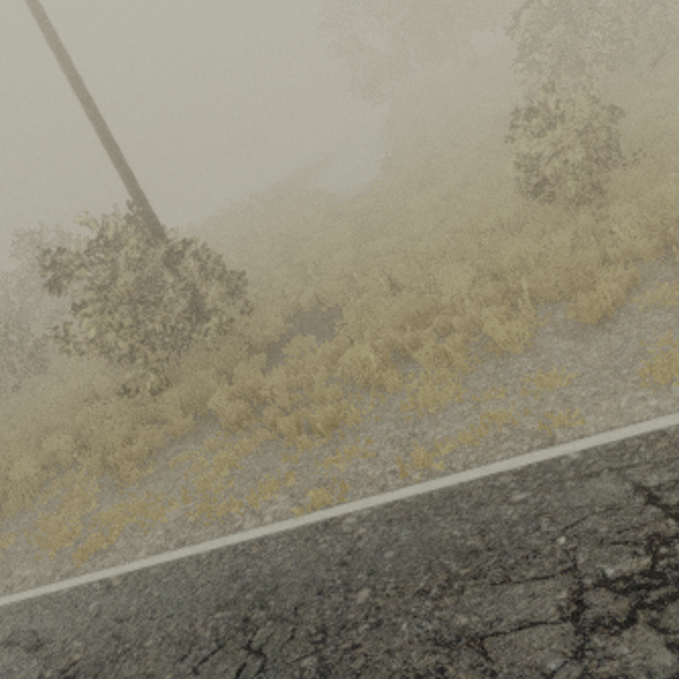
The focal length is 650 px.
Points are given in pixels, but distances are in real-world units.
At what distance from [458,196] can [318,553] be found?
30.4 ft

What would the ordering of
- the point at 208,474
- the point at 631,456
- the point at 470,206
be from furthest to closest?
the point at 470,206
the point at 208,474
the point at 631,456

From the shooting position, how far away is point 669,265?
852 cm

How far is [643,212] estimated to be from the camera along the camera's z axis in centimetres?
901

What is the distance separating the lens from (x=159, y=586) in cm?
702

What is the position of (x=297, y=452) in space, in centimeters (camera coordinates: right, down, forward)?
(-56, 137, 845)

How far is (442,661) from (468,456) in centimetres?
243

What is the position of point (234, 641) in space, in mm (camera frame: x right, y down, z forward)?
(-919, 2508, 5835)

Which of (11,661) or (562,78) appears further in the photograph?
(562,78)

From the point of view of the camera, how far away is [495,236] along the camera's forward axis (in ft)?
35.6

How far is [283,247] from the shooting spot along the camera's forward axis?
18.0 metres

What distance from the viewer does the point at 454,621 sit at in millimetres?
5078

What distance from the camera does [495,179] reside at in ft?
47.5

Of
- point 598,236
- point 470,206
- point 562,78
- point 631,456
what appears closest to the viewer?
point 631,456

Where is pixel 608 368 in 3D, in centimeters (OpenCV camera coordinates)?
(280, 25, 724)

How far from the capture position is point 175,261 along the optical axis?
1154 centimetres

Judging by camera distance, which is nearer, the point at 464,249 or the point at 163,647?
the point at 163,647

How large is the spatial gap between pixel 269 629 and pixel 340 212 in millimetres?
15721

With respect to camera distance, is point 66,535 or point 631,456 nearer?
point 631,456

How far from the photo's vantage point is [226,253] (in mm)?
20548

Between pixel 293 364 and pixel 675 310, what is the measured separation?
5.47 metres

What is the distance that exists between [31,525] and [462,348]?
7.01m

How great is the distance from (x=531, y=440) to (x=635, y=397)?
1053 millimetres
